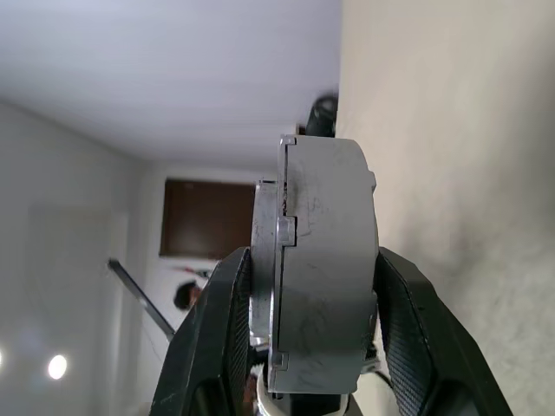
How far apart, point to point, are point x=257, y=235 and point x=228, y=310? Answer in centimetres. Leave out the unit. 3.0
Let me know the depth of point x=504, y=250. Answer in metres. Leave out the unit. 0.156
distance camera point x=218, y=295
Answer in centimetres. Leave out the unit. 7.5
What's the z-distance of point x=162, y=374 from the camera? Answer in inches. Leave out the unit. 2.5
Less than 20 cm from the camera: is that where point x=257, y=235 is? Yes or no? Yes.
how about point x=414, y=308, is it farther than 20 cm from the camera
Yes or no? No.
